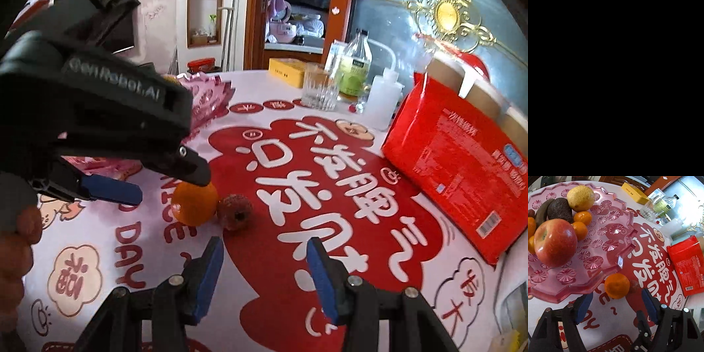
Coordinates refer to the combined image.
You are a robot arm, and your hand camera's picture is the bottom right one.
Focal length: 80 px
Looking at this photo, what's the depth of the apple at (555, 243)? Roughly is fine.

Looks like 3 in.

Which is nearer to us in this shot, the avocado at (561, 210) or the pink tray at (584, 289)?

It looks like the pink tray is nearer.

Can you tell if the spot at (644, 222) is more than 6 in away from the camera?

yes

From this vantage point, how far off is the mandarin at (617, 286)? Roughly is fine.

Looks like 5 in.

So how far away from us is the spot at (628, 200) in this picture? Roughly is fine.

Looks like 13 in.

Tell me the distance between the camera and the spot at (666, 241). Roughly is fine.

Looks like 14 in.

